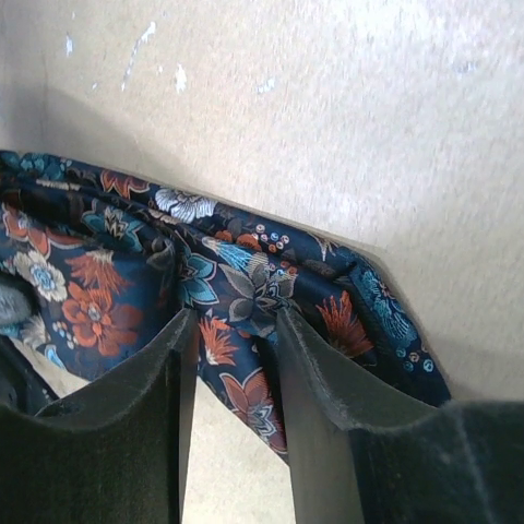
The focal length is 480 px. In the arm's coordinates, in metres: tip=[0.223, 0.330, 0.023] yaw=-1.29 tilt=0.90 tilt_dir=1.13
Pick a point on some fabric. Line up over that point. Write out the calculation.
Fabric: at (130, 250)
Where the gripper would land: (240, 317)
Gap right in the picture ≈ -0.042 m
Gap up in the picture ≈ 0.015 m
Picture right, in the arm's axes = (cos(yaw), sin(yaw)) = (cos(-1.29), sin(-1.29)) = (0.277, -0.961)
Picture up, in the arm's axes = (-sin(yaw), cos(yaw)) = (0.961, 0.277)
Move = gap right · picture right + gap up · picture up = -0.042 · (0.277, -0.961) + 0.015 · (0.961, 0.277) = (0.003, 0.045) m
New position = tip + move = (0.223, 0.330) + (0.003, 0.045) = (0.226, 0.375) m
Distance to move = √(0.003² + 0.045²) = 0.045 m
Lined up before the move (within 0.02 m)? 0.045 ≥ 0.02, so no
